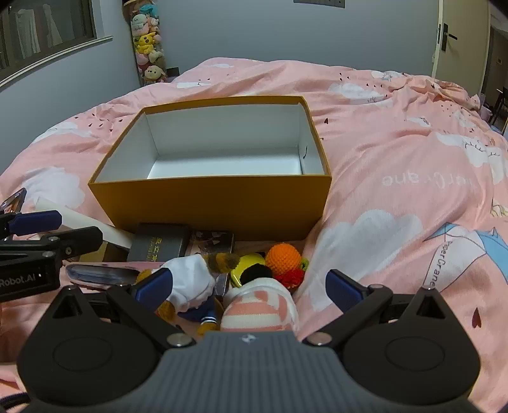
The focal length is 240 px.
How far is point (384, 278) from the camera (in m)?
0.170
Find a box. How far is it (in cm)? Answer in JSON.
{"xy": [242, 165], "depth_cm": 42.5}
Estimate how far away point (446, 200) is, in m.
0.188
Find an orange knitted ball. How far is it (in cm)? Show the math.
Pixel: (283, 258)
Endpoints: (276, 244), (287, 271)
Size in pixels = sqrt((287 - 276)**2 + (271 - 244)**2) = 29 px
True size ~ 3.3 cm
Depth = focal length * true size / size in pixels = 240 * 3.3 / 29 = 27.3 cm
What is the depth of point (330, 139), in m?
0.438
